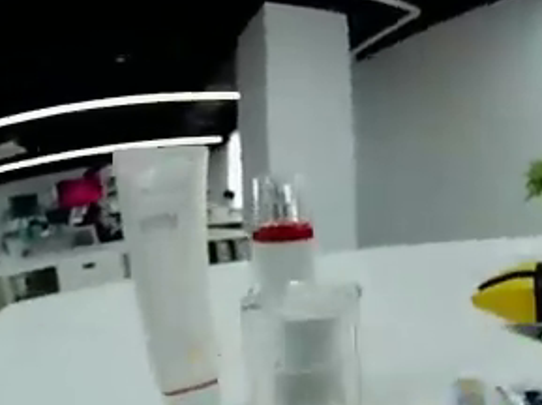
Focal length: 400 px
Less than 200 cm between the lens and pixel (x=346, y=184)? No.
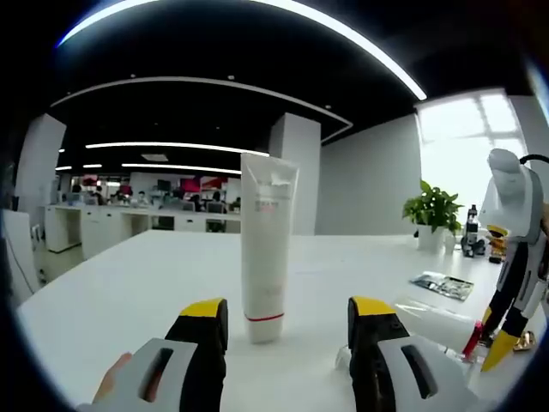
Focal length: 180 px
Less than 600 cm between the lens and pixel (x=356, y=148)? Yes.
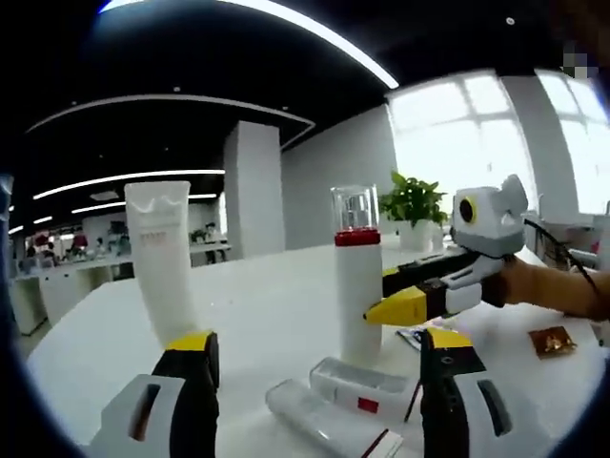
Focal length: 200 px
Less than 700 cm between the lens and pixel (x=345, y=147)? Yes.
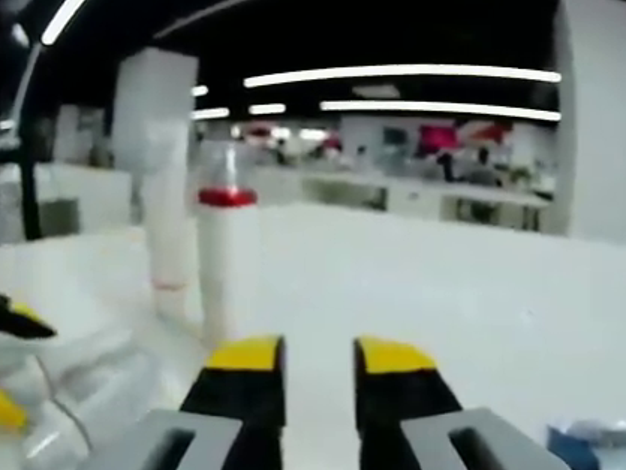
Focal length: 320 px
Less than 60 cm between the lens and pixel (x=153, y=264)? Yes.
